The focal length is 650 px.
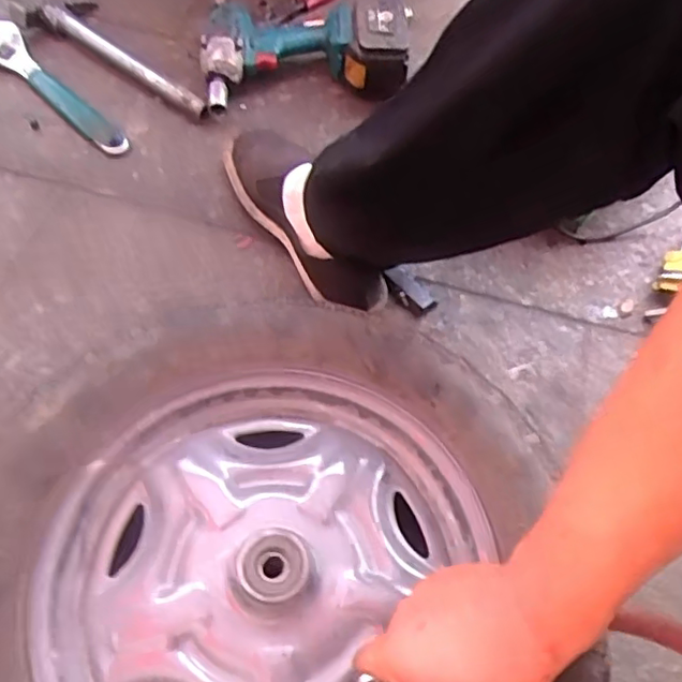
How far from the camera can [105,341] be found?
656mm

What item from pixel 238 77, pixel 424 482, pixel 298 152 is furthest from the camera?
pixel 238 77

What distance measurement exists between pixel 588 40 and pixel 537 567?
28.3 centimetres

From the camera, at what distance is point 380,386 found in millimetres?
541

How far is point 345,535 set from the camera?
492 millimetres

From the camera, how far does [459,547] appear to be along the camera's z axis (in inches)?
19.85

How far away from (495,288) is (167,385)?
383 mm

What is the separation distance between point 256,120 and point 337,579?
0.60 meters

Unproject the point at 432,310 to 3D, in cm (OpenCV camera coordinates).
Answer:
(9.8, -3.2, 69.7)

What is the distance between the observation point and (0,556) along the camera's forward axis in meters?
0.44

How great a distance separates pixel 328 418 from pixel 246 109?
1.589 ft

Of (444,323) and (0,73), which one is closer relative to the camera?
(444,323)

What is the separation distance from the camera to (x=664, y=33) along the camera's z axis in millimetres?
317

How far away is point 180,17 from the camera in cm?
102.6

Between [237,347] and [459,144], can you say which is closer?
[459,144]

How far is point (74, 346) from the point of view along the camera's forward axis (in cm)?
65.0

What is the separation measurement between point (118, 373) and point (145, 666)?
0.708ft

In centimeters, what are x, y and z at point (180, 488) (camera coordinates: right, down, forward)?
(-12.6, 11.6, 50.8)

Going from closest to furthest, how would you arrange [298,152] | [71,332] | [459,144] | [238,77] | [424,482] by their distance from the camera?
[459,144], [424,482], [71,332], [298,152], [238,77]

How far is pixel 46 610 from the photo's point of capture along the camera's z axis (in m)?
0.44

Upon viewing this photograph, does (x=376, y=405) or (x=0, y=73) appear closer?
(x=376, y=405)

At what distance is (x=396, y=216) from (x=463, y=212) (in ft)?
0.23

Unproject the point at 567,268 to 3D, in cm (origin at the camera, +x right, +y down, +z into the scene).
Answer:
(26.1, -8.3, 75.2)
